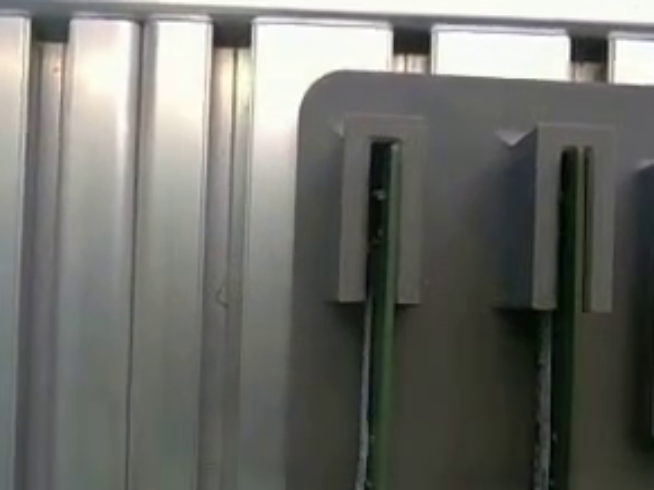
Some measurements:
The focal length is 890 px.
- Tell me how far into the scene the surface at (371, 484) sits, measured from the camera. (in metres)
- 0.169 metres, roughly.
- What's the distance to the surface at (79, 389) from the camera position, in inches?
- It's roughly 7.7 inches from the lens.
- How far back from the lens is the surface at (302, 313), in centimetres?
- Close to 18.5 centimetres.
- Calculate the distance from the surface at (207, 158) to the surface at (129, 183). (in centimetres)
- 1.8 centimetres
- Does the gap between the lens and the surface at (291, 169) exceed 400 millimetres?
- nope
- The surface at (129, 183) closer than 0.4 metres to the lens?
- yep
